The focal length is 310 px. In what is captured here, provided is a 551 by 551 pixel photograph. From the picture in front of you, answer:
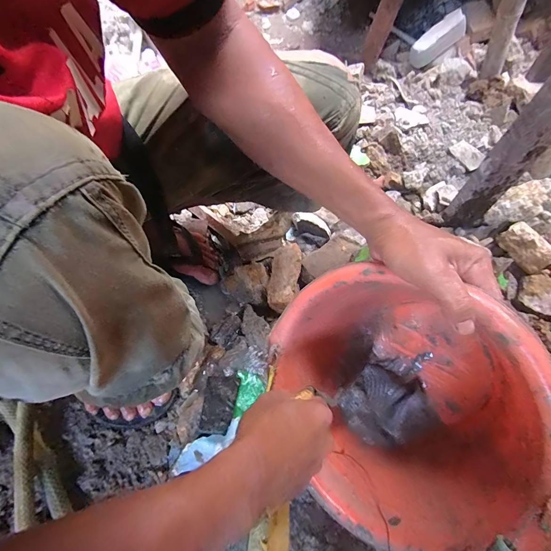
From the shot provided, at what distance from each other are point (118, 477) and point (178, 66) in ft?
1.664

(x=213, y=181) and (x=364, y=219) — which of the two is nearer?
(x=364, y=219)

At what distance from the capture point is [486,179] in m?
0.579

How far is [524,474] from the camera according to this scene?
0.893ft

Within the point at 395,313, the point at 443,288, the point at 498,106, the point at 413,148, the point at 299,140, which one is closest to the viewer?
the point at 443,288

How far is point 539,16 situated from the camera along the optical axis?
118.5cm

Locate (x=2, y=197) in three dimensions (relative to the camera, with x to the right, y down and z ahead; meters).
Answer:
(-0.087, -0.025, 0.100)

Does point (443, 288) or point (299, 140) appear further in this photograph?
point (299, 140)

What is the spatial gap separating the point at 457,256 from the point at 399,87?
3.057 ft

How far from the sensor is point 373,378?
0.468 meters

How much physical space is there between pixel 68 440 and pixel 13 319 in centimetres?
45.1

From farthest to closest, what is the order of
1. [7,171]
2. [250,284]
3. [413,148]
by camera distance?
1. [413,148]
2. [250,284]
3. [7,171]

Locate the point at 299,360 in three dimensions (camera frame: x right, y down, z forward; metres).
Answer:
(0.033, 0.114, 0.422)

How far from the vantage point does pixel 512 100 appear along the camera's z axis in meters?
0.890

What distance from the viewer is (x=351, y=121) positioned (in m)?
0.362

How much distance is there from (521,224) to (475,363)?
1.202 ft

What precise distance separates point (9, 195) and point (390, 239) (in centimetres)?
26.4

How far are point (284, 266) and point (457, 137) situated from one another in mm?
628

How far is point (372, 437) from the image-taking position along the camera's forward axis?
1.432 ft

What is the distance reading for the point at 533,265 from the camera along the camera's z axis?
602 mm

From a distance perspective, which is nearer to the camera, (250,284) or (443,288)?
(443,288)

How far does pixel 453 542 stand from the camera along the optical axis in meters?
0.291

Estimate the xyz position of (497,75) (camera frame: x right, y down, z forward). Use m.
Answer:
(0.717, -0.645, 1.012)
